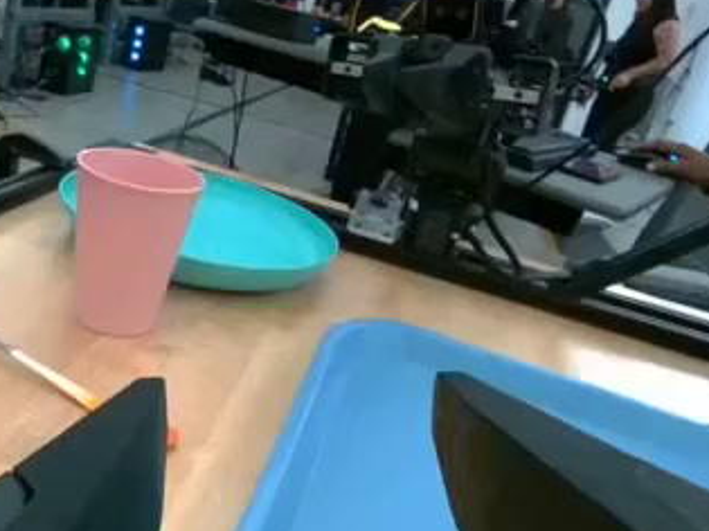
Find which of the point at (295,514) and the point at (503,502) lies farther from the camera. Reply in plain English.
Between the point at (295,514) and the point at (503,502), the object deeper in the scene is the point at (295,514).
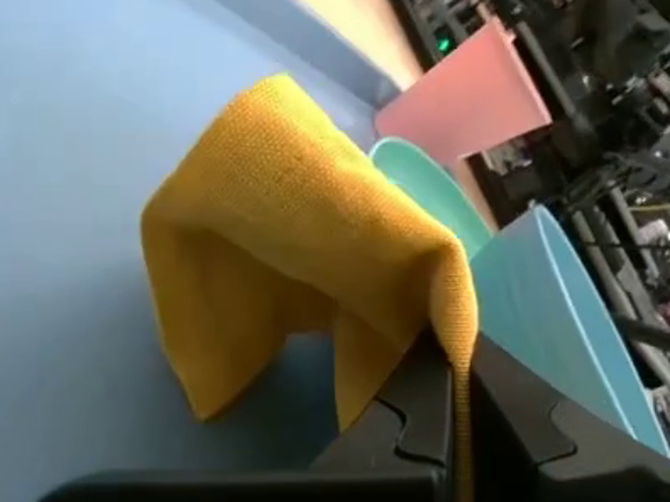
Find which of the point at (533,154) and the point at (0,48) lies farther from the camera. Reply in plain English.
Between the point at (533,154) and the point at (0,48), the object deeper in the scene is the point at (533,154).
